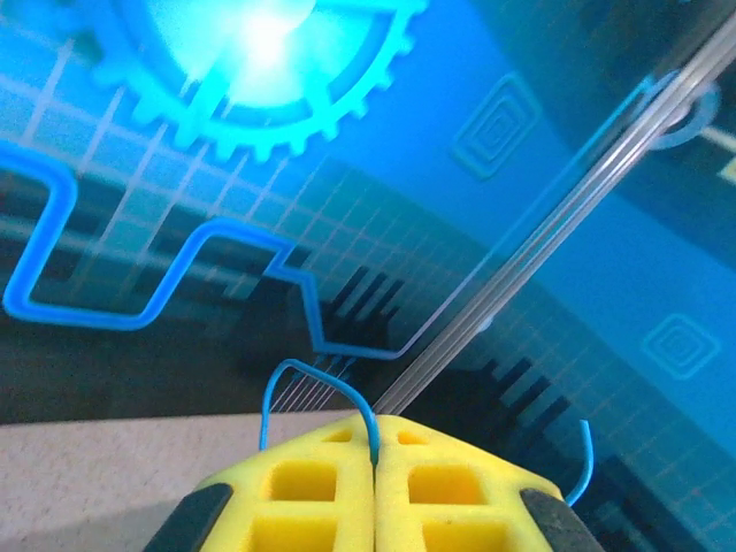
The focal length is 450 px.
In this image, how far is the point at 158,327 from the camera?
47.7 cm

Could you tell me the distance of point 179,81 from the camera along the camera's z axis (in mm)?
335

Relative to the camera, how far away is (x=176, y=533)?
0.05 meters

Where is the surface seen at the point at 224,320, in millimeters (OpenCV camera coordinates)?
(-168, 53, 524)

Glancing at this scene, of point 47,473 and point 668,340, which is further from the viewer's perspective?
point 668,340

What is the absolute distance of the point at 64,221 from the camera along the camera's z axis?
0.35 m

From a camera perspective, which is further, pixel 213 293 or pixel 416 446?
pixel 213 293

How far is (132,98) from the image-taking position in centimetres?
32.5

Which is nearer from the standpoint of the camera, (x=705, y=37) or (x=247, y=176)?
(x=247, y=176)

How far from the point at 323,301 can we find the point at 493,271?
13.85 inches

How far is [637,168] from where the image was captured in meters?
0.72

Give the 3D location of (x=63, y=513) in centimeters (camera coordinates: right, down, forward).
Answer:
(-28.8, 22.6, 42.0)

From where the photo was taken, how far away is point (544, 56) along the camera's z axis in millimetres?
522

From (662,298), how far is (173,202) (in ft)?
2.22

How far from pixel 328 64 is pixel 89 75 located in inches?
7.28

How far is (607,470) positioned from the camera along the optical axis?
66.3 centimetres

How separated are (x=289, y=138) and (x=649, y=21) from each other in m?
0.51

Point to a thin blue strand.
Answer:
[301, 366]
